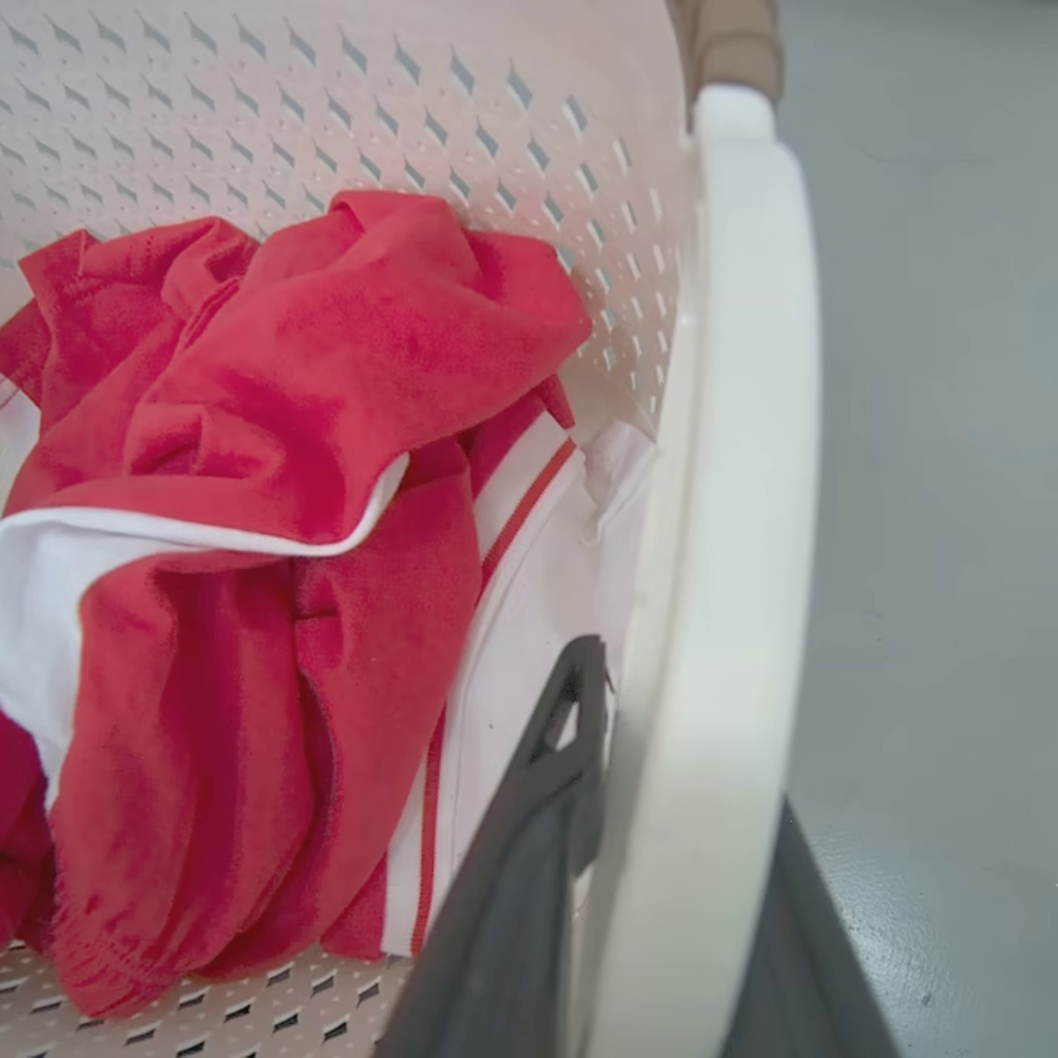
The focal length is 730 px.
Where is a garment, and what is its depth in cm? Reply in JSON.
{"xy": [132, 817], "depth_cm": 14.6}
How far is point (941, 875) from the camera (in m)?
0.207
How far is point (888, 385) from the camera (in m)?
0.232
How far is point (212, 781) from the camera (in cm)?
15.8
